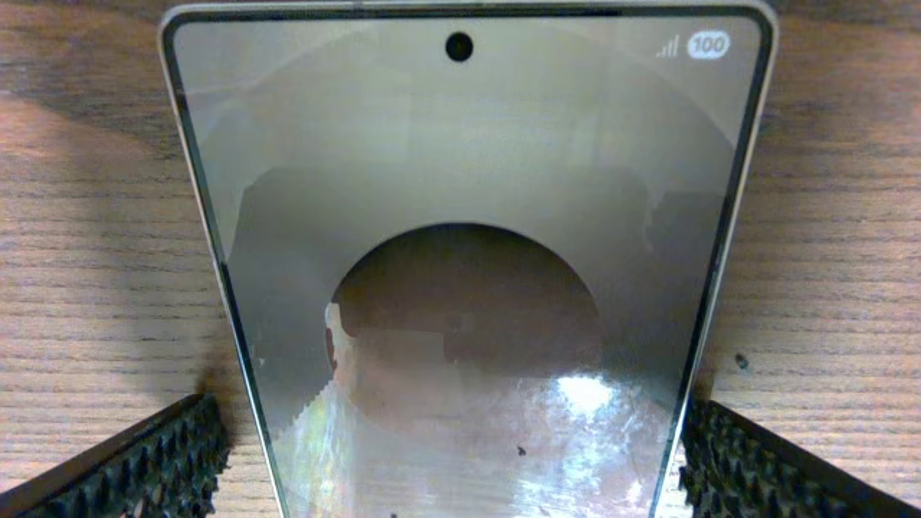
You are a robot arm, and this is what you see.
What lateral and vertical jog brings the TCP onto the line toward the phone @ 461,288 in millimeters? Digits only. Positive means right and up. 1, 33
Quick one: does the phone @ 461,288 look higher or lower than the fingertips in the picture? higher
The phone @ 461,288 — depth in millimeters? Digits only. 78
